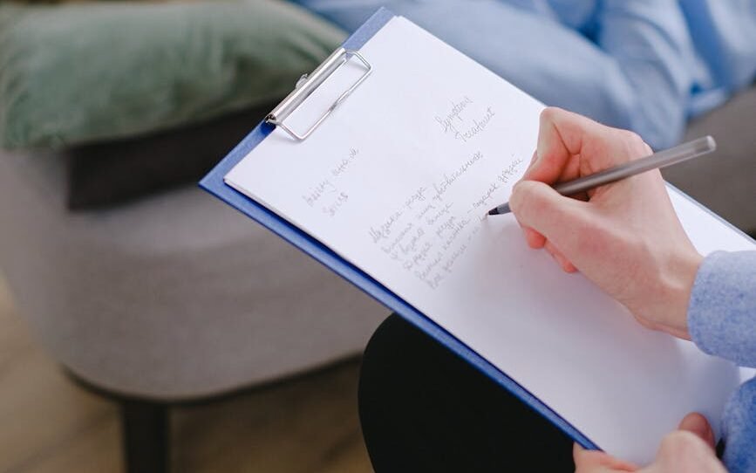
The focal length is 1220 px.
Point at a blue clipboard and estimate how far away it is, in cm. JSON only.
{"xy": [357, 273], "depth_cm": 64.0}
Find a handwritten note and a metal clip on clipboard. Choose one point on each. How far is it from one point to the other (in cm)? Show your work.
Handwritten note: pixel (466, 258), depth ≈ 66.4 cm
Metal clip on clipboard: pixel (312, 86), depth ≈ 68.1 cm
Difference in the image plane ≈ 12.8 cm
Depth difference = 68.1 - 66.4 = 1.7 cm
Distance = sqrt(difference in the image plane^2 + depth difference^2) = sqrt(12.8^2 + 1.7^2) = 12.9 cm
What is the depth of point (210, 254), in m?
0.917
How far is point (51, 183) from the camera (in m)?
0.905
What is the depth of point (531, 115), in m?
0.725
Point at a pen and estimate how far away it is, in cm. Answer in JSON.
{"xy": [630, 169], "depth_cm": 63.0}
